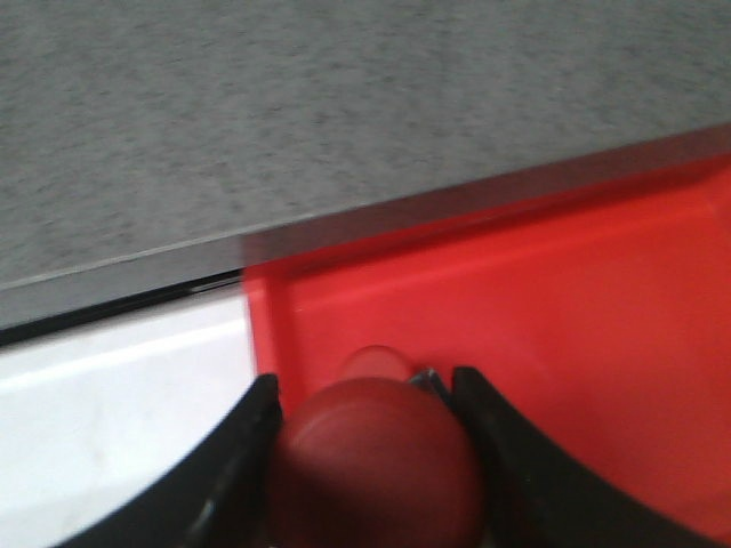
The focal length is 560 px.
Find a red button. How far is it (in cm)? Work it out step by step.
Position in the image: (377, 462)
Endpoints: (276, 447), (473, 447)
Apparent size = 473 - 276 = 197 px
Real size ~ 3.2 cm
Depth = focal length * real size / apparent size = 560 * 3.2 / 197 = 9.1 cm
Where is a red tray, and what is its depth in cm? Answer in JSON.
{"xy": [571, 331], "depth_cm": 35.3}
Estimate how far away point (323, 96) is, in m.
0.324
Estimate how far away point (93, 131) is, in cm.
32.4
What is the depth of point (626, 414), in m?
0.327
